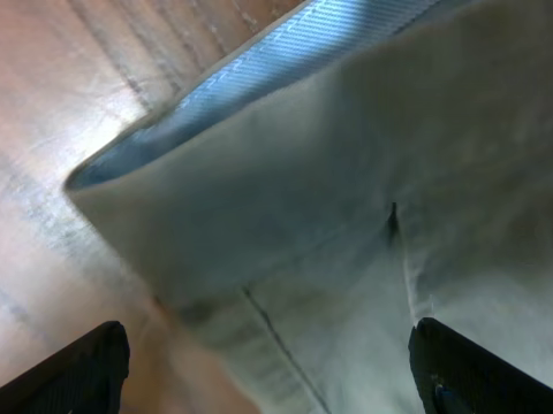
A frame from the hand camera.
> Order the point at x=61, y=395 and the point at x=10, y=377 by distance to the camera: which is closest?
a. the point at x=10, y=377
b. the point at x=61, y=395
b
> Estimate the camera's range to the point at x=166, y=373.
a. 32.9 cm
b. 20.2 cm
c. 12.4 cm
c
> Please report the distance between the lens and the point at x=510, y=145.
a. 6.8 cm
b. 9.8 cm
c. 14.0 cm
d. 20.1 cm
b
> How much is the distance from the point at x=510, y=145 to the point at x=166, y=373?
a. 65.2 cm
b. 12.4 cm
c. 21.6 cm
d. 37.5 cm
b
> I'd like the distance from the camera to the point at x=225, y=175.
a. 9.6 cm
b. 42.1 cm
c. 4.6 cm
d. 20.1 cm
a
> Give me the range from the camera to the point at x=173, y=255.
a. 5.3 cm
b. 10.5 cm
b
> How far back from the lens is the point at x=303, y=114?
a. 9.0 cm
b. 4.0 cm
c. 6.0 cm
a
